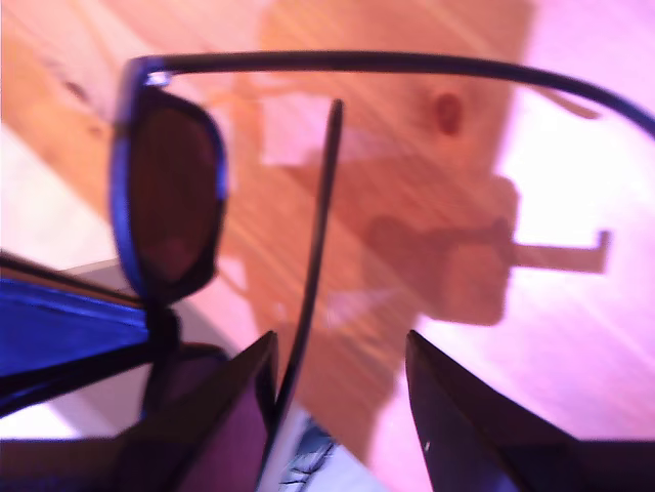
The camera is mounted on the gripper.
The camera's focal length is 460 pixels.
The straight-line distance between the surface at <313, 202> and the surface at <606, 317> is thirteen centimetres.
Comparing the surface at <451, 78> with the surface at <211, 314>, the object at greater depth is the surface at <211, 314>.
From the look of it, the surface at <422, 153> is twenty centimetres from the camera.
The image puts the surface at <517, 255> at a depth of twenty centimetres.
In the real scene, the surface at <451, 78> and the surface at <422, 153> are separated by three centimetres, point to point.
